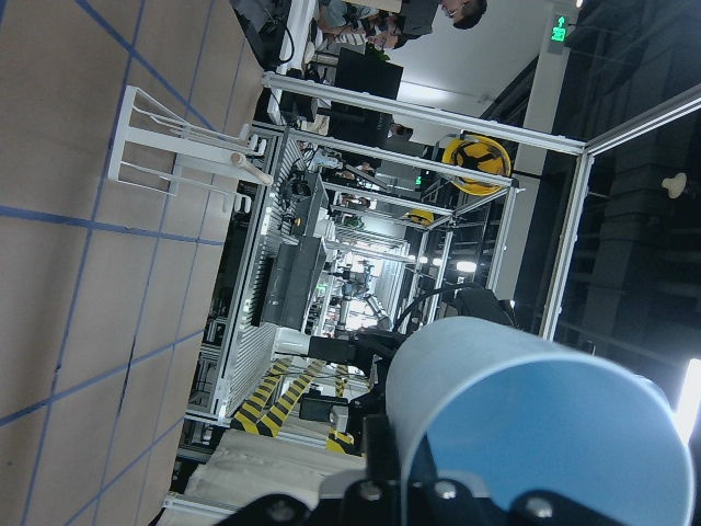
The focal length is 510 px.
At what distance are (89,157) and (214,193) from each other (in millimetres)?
554

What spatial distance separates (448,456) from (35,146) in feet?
1.760

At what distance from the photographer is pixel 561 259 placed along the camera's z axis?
1.393 meters

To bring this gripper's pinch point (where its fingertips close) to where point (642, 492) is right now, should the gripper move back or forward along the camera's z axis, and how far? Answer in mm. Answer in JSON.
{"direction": "back", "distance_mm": 21}

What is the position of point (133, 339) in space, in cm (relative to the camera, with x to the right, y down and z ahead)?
(-39.4, 13.3, 90.9)

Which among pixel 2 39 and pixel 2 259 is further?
pixel 2 259

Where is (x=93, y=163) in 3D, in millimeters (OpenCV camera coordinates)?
(-334, -130, 652)

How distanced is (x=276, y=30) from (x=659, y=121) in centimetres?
97.7

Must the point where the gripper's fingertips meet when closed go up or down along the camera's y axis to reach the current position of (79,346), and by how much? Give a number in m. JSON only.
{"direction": "down", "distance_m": 0.059}

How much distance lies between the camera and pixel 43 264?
1.946ft

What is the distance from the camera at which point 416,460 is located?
12.8cm

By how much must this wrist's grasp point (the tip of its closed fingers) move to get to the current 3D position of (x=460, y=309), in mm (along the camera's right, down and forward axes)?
(77, -20, 264)

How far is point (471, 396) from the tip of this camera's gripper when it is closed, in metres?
0.056

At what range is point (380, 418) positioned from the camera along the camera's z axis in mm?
157

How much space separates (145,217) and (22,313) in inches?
11.98

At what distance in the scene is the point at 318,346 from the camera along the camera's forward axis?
502 mm

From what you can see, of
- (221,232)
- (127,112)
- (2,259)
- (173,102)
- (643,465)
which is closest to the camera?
(643,465)

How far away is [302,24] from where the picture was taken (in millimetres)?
1807

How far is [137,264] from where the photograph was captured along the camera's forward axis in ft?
2.813

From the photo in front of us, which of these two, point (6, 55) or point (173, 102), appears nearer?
point (6, 55)

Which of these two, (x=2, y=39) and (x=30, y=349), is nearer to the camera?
(x=2, y=39)

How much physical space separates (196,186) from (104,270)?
1.172 ft

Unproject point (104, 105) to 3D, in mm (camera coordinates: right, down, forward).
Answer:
(-316, -202, 644)

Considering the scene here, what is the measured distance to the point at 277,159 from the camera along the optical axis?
1.929m

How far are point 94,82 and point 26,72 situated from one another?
121 millimetres

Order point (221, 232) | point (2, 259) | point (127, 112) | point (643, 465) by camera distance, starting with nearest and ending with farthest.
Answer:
point (643, 465) → point (2, 259) → point (127, 112) → point (221, 232)

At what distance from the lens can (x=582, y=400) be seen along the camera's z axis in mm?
162
